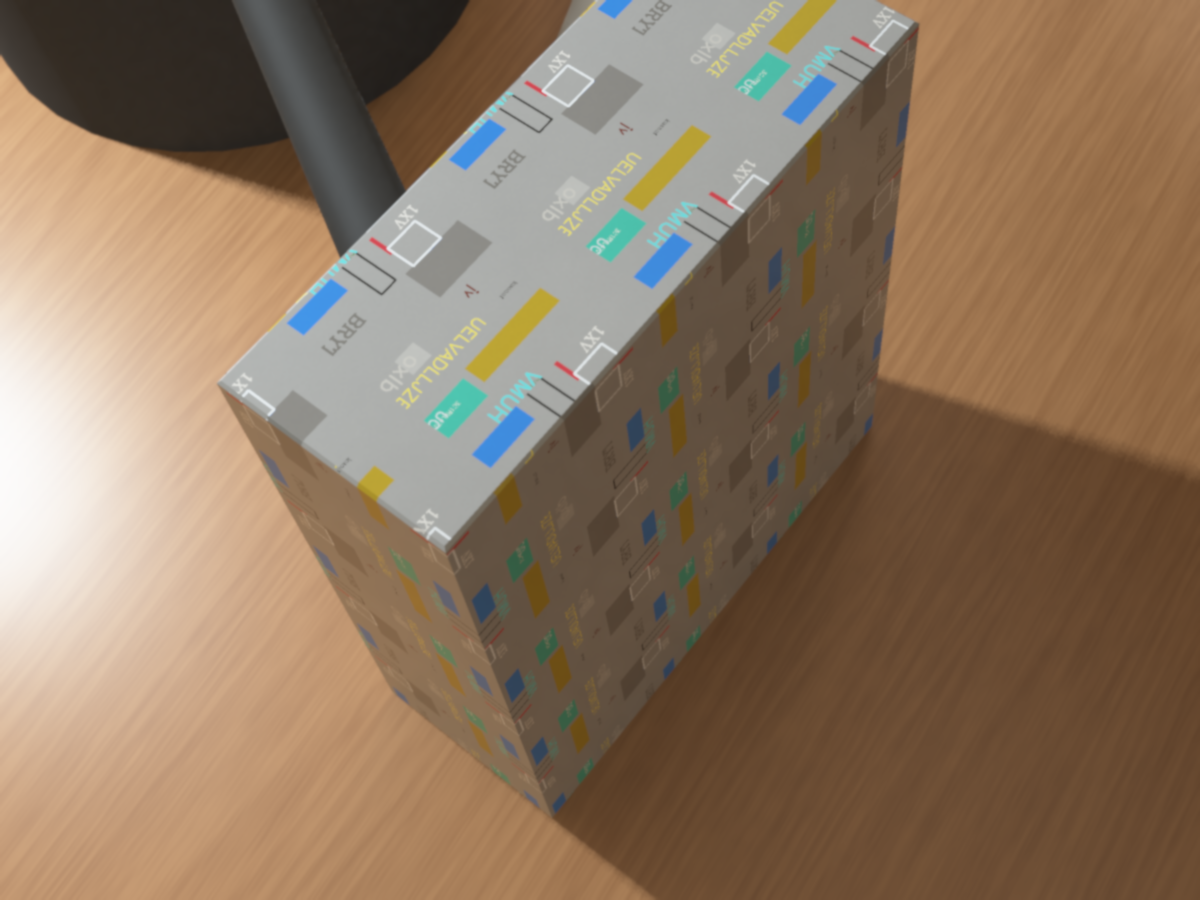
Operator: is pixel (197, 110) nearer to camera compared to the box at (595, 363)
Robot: No
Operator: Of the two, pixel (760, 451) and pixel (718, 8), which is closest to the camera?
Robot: Pixel (718, 8)
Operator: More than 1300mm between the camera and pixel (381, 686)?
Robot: No
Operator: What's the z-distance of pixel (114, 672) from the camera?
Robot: 526mm
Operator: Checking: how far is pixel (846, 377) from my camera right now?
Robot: 487mm
